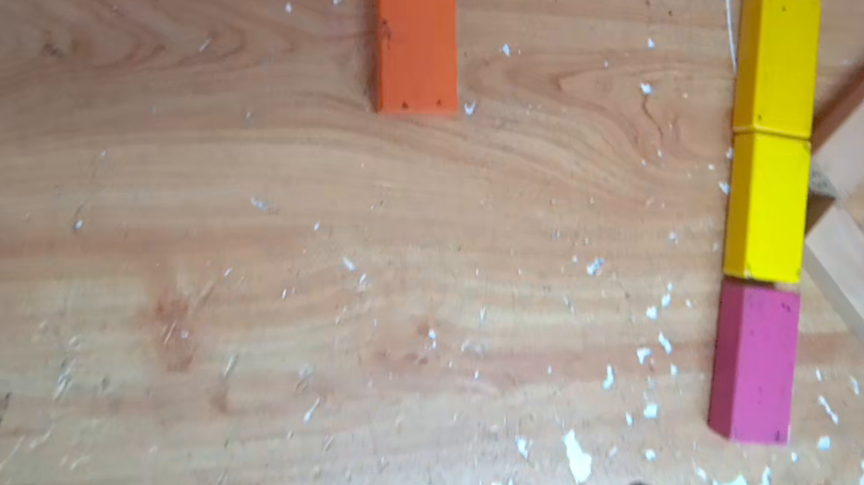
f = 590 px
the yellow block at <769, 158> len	58 mm
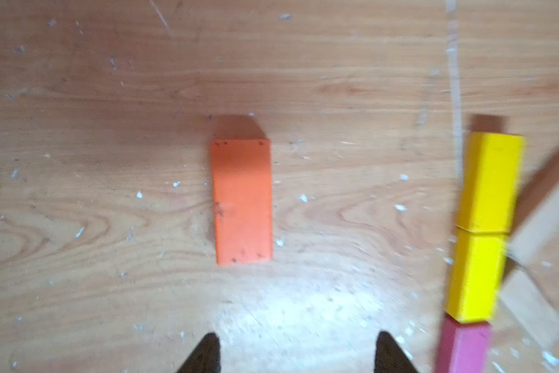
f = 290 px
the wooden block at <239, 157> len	60 mm
